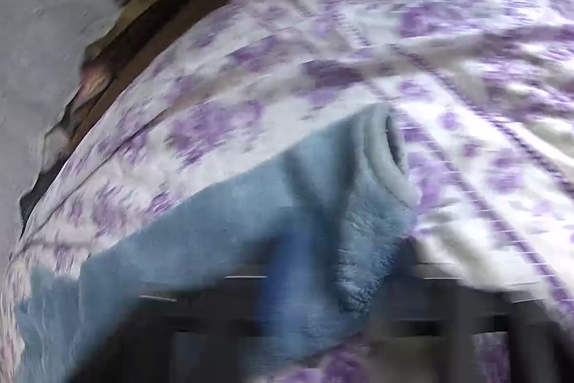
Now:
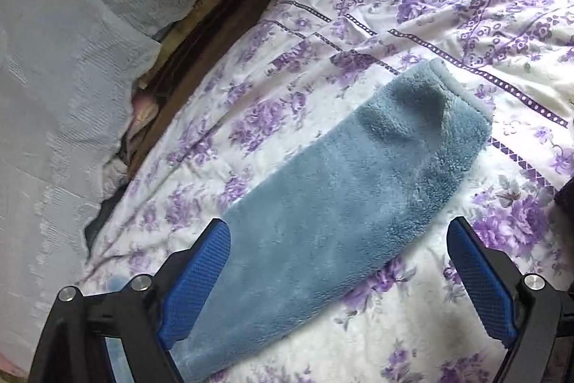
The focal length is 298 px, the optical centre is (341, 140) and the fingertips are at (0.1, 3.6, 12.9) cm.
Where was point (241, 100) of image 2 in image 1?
[186, 96]
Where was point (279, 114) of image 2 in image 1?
[227, 124]
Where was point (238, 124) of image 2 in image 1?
[177, 125]
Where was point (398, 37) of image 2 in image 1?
[396, 55]
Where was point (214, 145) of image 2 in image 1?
[147, 145]
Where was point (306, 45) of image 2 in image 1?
[275, 41]
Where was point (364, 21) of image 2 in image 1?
[355, 24]
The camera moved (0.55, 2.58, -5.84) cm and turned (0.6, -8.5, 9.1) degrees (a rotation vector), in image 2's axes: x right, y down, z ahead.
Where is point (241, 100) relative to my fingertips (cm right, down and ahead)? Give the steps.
Same point in image 1: (186, 96)
Lens distortion: large, but it has little effect on this depth
Corrected for the turn = (186, 96) rotated by (-0.6, 8.5, -9.1) degrees = (234, 122)
Parallax in y = 122 - 100 = 22 px
Pixels from centre = 122 - 140 = -18 px
Depth = (focal length · move down - pixels from centre · move ahead) / parallax = (298 · 2.58 - (-18) · (-5.84)) / 22 = (768.84 - 105.12) / 22 = 663.72 / 22 = 30.2 cm
Right of the camera ≈ -10.6 cm
Down from the camera ≈ -4.2 cm
Offset = (right, down, depth) - fingertips = (-10.6, -4.2, 30.2) - (0.1, 3.6, 12.9) = (-10.7, -7.8, 17.3) cm
Would closing now pinch that exact spot? no
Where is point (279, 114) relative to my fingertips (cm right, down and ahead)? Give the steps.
Same point in image 1: (227, 124)
Lens distortion: small
Corrected for the turn = (227, 124) rotated by (-0.6, 8.5, -9.1) degrees = (274, 142)
Parallax in y = 142 - 114 = 28 px
Pixels from centre = 142 - 140 = 2 px
Depth = (focal length · move down - pixels from centre · move ahead) / parallax = (298 · 2.58 - 2 · (-5.84)) / 28 = (768.84 - (-11.68)) / 28 = 780.52 / 28 = 27.9 cm
Right of the camera = (x - centre x) · depth / focal length = (279 - 341) · 27.9 / 298 = -5.8 cm
Down from the camera = (y - centre y) · depth / focal length = (114 - 140) · 27.9 / 298 = -2.4 cm
Offset = (right, down, depth) - fingertips = (-5.8, -2.4, 27.9) - (0.1, 3.6, 12.9) = (-5.9, -6.0, 15.0) cm
Would closing now pinch that exact spot? no
